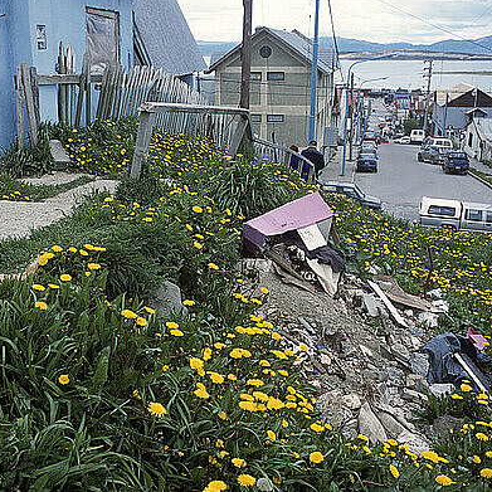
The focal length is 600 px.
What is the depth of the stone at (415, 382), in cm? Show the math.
Edge pixels: (405, 379), (428, 386)
Physical size ≈ 26.1 cm
Apparent size = sqrt((428 - 405)^2 + (386 - 379)^2) = 24 px
Distance = focal length * physical size / apparent size = 600 * 26.1 / 24 = 652.5 cm
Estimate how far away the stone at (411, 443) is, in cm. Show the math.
Edge pixels: (399, 433), (429, 450)
Physical size ≈ 29.4 cm
Apparent size = sqrt((429 - 399)^2 + (450 - 433)^2) = 34 px
Distance = focal length * physical size / apparent size = 600 * 29.4 / 34 = 518.8 cm
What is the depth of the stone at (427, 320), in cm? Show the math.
Edge pixels: (417, 317), (438, 317)
Physical size ≈ 29.8 cm
Apparent size = 438 - 417 = 21 px
Distance = focal length * physical size / apparent size = 600 * 29.8 / 21 = 851.4 cm
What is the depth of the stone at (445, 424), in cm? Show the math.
Edge pixels: (433, 434), (462, 418)
Physical size ≈ 30.2 cm
Apparent size = sqrt((462 - 433)^2 + (434 - 418)^2) = 33 px
Distance = focal length * physical size / apparent size = 600 * 30.2 / 33 = 549.1 cm
